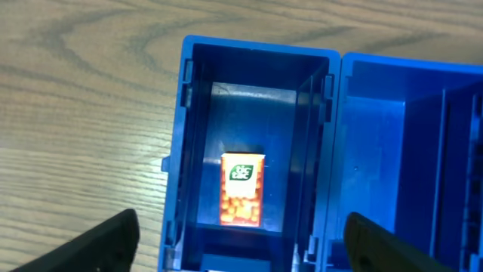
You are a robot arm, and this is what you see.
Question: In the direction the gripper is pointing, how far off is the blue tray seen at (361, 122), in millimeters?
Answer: 142 millimeters

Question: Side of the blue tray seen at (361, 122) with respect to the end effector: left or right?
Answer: Right

